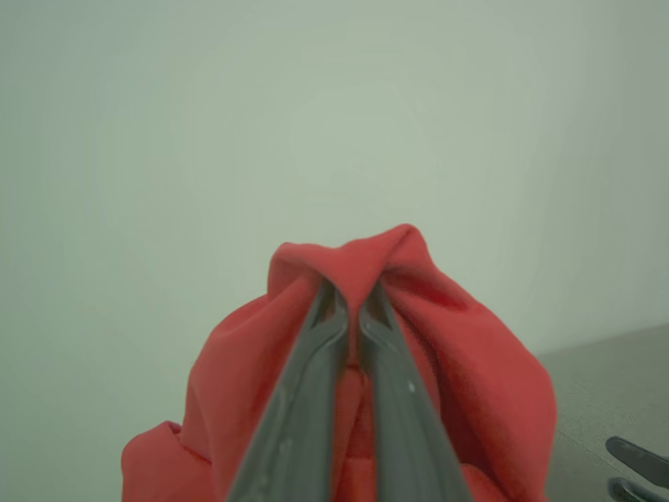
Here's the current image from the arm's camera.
depth to the surface at <240, 240> = 49.5 centimetres.
camera-to-surface at <289, 29> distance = 46.4 centimetres.
the surface at <195, 319> distance from viewpoint = 49.0 centimetres.
deeper of the surface at <65, 261> and the surface at <594, 19> = The surface at <594, 19>.
the surface at <594, 19>–the surface at <240, 240> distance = 81.1 centimetres.
distance camera to the surface at <108, 390> = 46.2 centimetres.
dist the surface at <65, 261> to the surface at <396, 172> = 48.5 centimetres.
